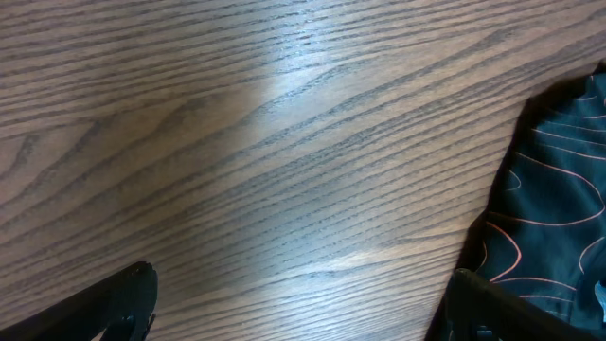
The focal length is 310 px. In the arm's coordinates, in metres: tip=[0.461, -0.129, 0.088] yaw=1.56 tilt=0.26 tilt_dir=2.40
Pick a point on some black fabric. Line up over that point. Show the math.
Black fabric: pixel (537, 254)
Spot straight below the gripper: (275, 187)
Offset right in the picture ≈ 0.195 m
Offset up in the picture ≈ -0.060 m
Picture right, in the arm's axes = (cos(yaw), sin(yaw)) = (cos(1.56), sin(1.56)) = (0.011, 1.000)
Picture up, in the arm's axes = (-sin(yaw), cos(yaw)) = (-1.000, 0.011)
Move = offset right × picture right + offset up × picture up = 0.195 × (0.011, 1.000) + (-0.060) × (-1.000, 0.011) = (0.062, 0.194) m
Target = tip + move = (0.461, -0.129) + (0.062, 0.194) = (0.523, 0.065) m
Length of the move = √(0.062² + 0.194²) = 0.204 m
Lined up before moving (within 0.02 m)? 0.204 ≥ 0.02, so no
